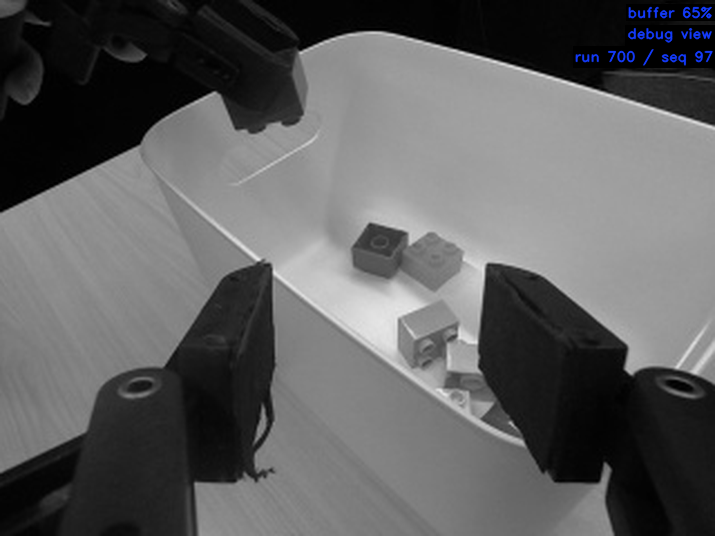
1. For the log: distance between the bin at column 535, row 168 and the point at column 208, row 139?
Going straight from the bin at column 535, row 168 to the point at column 208, row 139 covers 19.1 cm.
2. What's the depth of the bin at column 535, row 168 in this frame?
The distance from the camera to the bin at column 535, row 168 comes out to 28.7 cm.
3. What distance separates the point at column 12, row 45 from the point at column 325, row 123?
In the real scene, the point at column 12, row 45 and the point at column 325, row 123 are separated by 19.0 cm, point to point.
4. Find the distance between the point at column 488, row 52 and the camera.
The camera depth at the point at column 488, row 52 is 165.8 cm.
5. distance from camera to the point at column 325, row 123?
From the lens, the point at column 325, row 123 is about 34.2 cm away.
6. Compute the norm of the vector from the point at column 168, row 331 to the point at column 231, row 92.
The segment joining the point at column 168, row 331 and the point at column 231, row 92 has a length of 21.3 cm.
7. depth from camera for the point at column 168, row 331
From the lens, the point at column 168, row 331 is about 34.4 cm away.
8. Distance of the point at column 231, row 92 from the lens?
The camera sees the point at column 231, row 92 at a depth of 18.6 cm.
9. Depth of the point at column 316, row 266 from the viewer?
The image puts the point at column 316, row 266 at a depth of 37.0 cm.
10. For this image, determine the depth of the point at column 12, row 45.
Measured from the camera, the point at column 12, row 45 is 19.6 cm away.
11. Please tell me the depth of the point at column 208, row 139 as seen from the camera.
The camera sees the point at column 208, row 139 at a depth of 28.0 cm.
